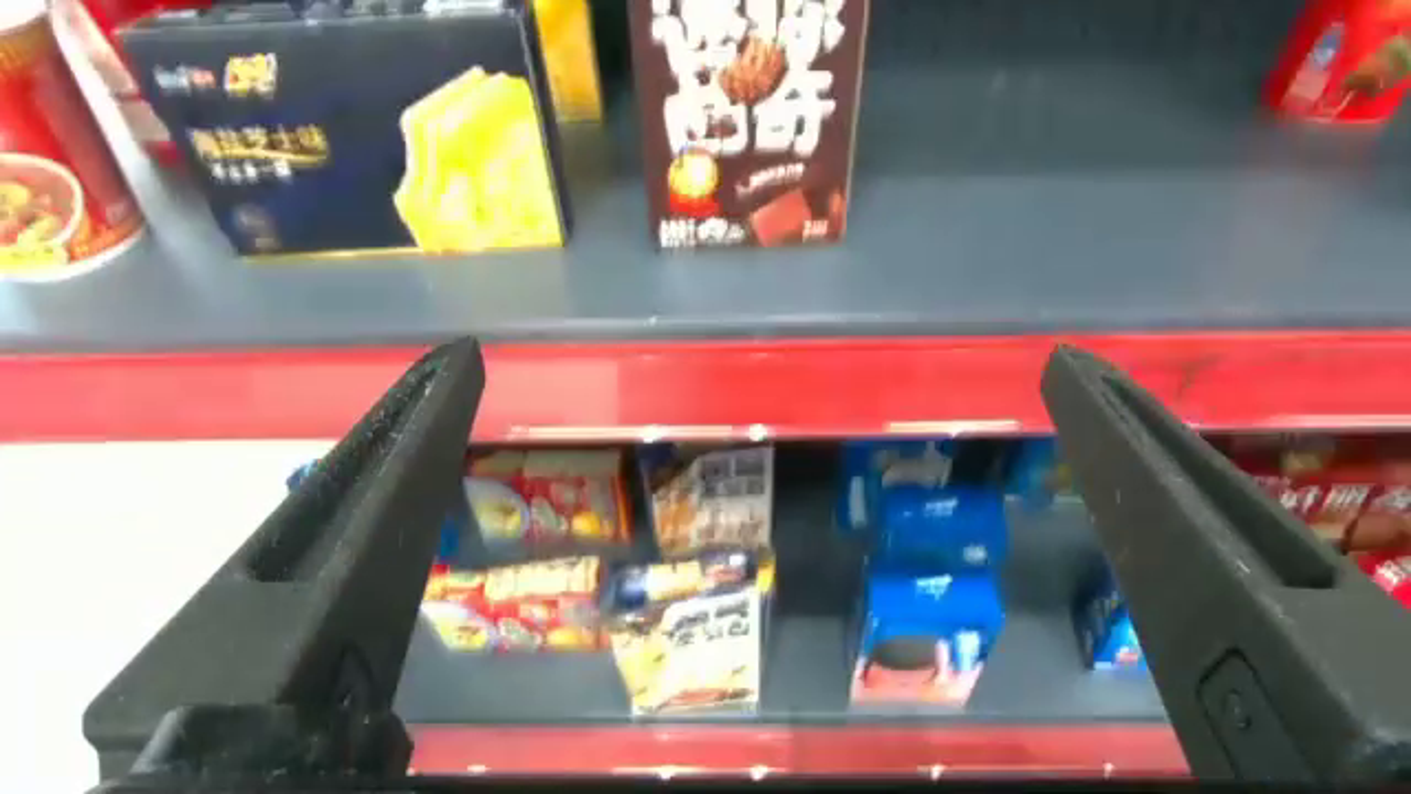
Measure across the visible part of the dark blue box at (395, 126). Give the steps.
Actual size ≈ 15.4 cm
Edge pixels: (171, 129), (555, 124)
Apparent size = √((555 − 171)² + (129 − 124)²) = 384 px
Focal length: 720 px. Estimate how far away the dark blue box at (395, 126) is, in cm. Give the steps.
Distance from the camera = focal length × actual size / apparent size = 720 × 15.4 / 384 = 28.9 cm
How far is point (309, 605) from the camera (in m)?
0.071
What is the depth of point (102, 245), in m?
0.333
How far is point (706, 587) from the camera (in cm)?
48.6
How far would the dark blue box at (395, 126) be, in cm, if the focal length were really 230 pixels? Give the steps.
Distance from the camera = focal length × actual size / apparent size = 230 × 15.4 / 384 = 9.2 cm
